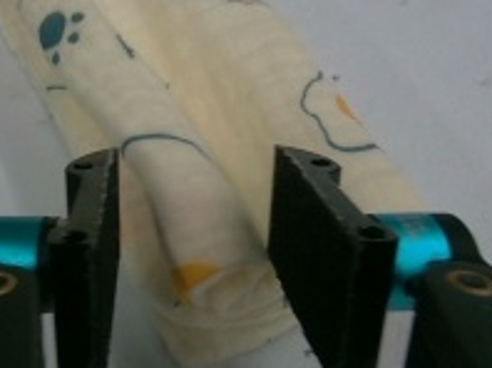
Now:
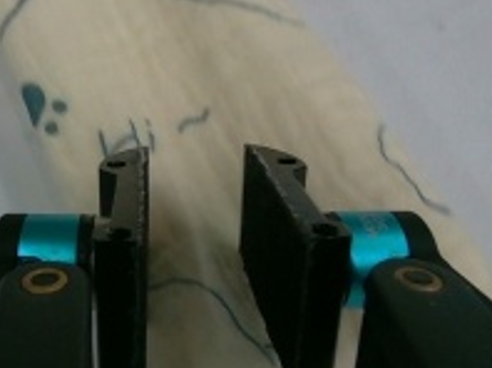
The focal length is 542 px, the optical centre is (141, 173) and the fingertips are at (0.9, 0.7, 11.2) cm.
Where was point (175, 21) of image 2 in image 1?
[147, 13]
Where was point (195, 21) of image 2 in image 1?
[160, 11]
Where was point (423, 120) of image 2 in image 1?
[392, 80]
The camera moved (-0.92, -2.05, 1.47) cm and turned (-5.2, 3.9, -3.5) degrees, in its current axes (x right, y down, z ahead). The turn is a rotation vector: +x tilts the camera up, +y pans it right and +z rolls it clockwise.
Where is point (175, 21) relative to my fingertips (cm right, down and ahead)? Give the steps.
Same point in image 1: (147, 13)
Lens distortion: small
With the camera's turn undone = (147, 13) rotated by (5.2, -3.9, 3.5) degrees = (121, -43)
Shift in y = -43 − 21 = -64 px
Pixels from centre = -43 − 173 = -216 px
Depth = (focal length × move down − pixels from centre × move ahead) ÷ shift = (542 × (-2.05) − (-216) × 1.47) ÷ (-64) = (-1111.1 − (-317.52)) ÷ (-64) = -793.58 ÷ (-64) = 12.4 cm
Right of the camera = (x − centre x) × depth ÷ focal length = (175 − 141) × 12.4 ÷ 542 = 0.8 cm
Down from the camera = (y − centre y) × depth ÷ focal length = (21 − 173) × 12.4 ÷ 542 = -3.5 cm
Offset = (right, down, depth) − fingertips = (0.8, -3.5, 12.4) − (0.9, 0.7, 11.2) = (-0.1, -4.2, 1.2) cm
Between the fingers? no
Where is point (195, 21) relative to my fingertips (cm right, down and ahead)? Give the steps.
Same point in image 1: (160, 11)
Lens distortion: small
With the camera's turn undone = (160, 11) rotated by (5.2, -3.9, 3.5) degrees = (135, -44)
Shift in y = -44 − 21 = -65 px
Pixels from centre = -44 − 173 = -217 px
Depth = (focal length × move down − pixels from centre × move ahead) ÷ shift = (542 × (-2.05) − (-217) × 1.47) ÷ (-65) = (-1111.1 − (-318.99)) ÷ (-65) = -792.11 ÷ (-65) = 12.2 cm
Right of the camera = (x − centre x) × depth ÷ focal length = (195 − 141) × 12.2 ÷ 542 = 1.2 cm
Down from the camera = (y − centre y) × depth ÷ focal length = (21 − 173) × 12.2 ÷ 542 = -3.4 cm
Offset = (right, down, depth) − fingertips = (1.2, -3.4, 12.2) − (0.9, 0.7, 11.2) = (0.3, -4.1, 1.0) cm
Between the fingers? no
